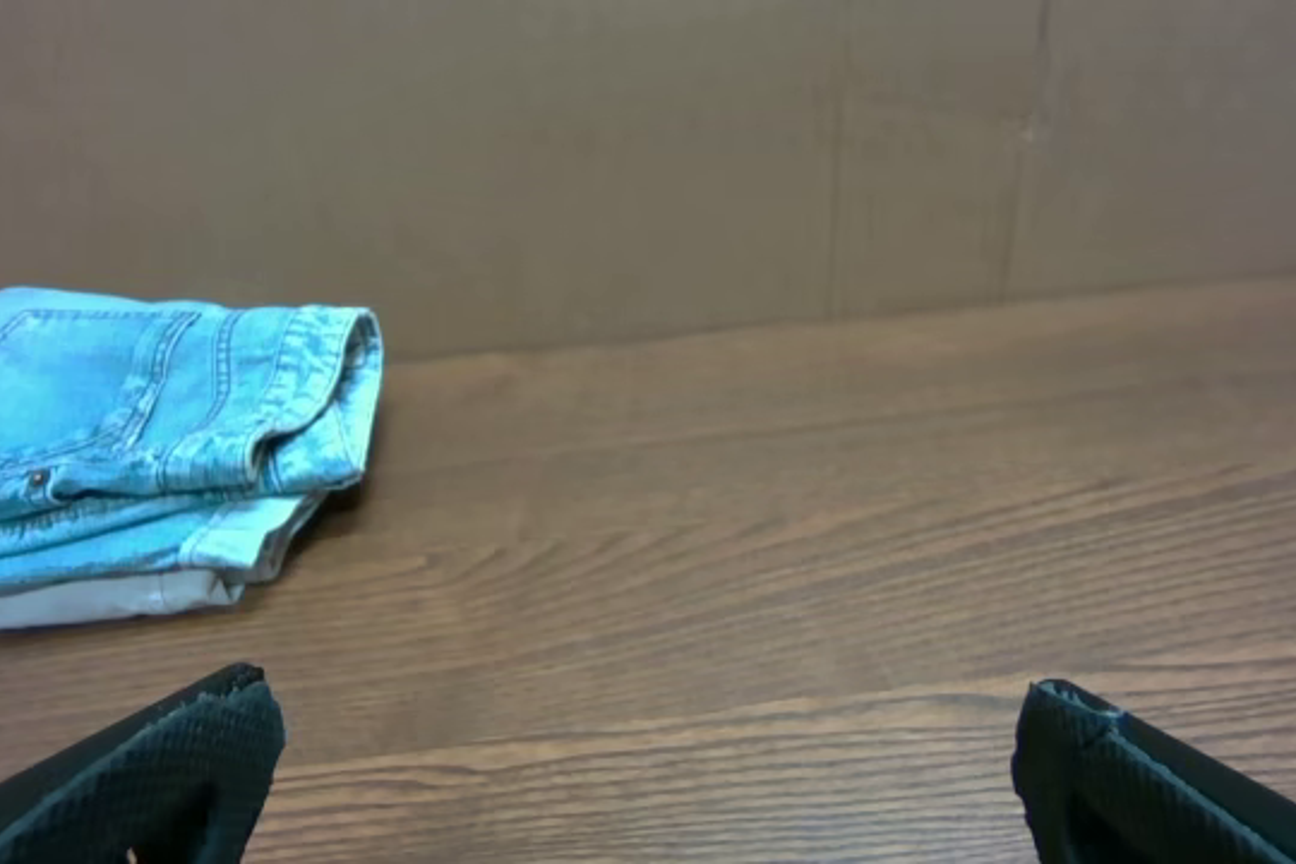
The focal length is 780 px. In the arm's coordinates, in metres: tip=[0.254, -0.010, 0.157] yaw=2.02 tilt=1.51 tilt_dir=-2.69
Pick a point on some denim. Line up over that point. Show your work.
Denim: at (123, 435)
Spot straight below the gripper: below the image
Gap right in the image ≈ -0.274 m
Gap up in the image ≈ 0.276 m
Image right, in the arm's axes = (cos(yaw), sin(yaw)) = (cos(2.02), sin(2.02)) = (-0.434, 0.901)
Image up, in the arm's axes = (-sin(yaw), cos(yaw)) = (-0.901, -0.434)
Move = gap right × image right + gap up × image up = -0.274 × (-0.434, 0.901) + 0.276 × (-0.901, -0.434) = (-0.130, -0.367) m
Target = tip + move = (0.254, -0.010) + (-0.130, -0.367) = (0.124, -0.377) m
Distance to move = √((-0.130)² + (-0.367)²) = 0.389 m
Lined up to begin with (within 0.02 m)? 0.389 ≥ 0.02, so no
